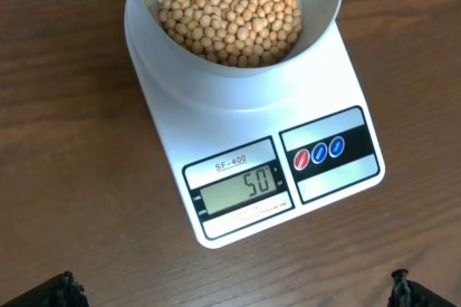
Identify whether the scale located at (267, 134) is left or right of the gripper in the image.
right
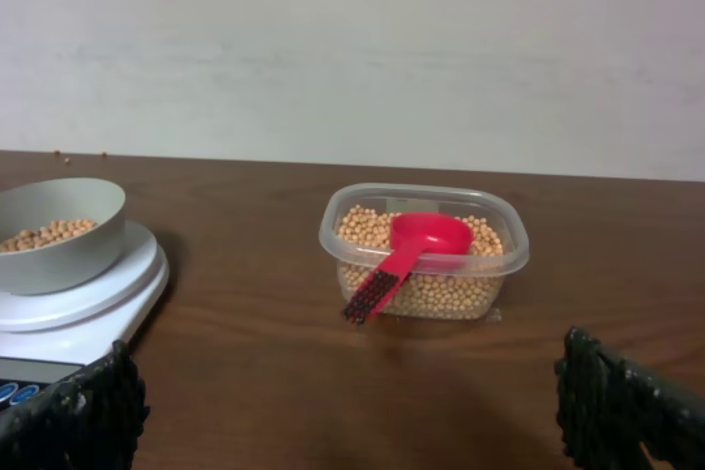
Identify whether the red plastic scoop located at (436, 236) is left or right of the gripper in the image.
right
